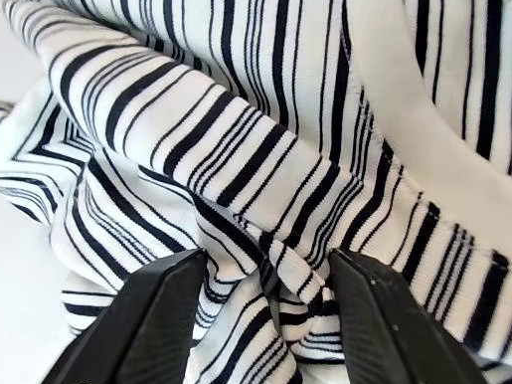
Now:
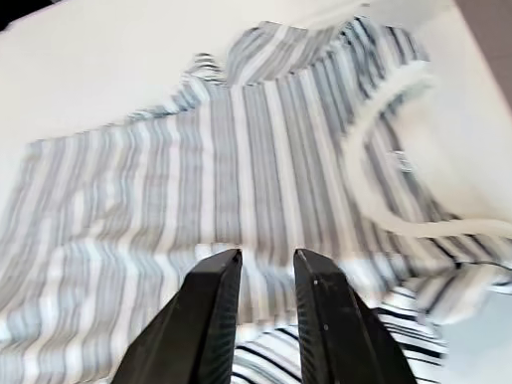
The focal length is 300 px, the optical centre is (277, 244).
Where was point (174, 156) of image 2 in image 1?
out of view
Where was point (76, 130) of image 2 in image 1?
out of view
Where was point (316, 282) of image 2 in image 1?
on the gripper
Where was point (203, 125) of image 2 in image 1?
out of view
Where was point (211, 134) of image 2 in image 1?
out of view
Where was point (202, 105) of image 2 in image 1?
out of view
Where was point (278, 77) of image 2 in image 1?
out of view
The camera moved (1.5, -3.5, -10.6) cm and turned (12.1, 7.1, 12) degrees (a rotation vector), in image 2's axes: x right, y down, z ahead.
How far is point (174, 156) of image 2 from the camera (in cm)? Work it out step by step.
In image 1: out of view, so can't triangulate
Estimated depth ≈ 30.5 cm
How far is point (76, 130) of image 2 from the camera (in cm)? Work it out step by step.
In image 1: out of view, so can't triangulate
Estimated depth ≈ 37.3 cm
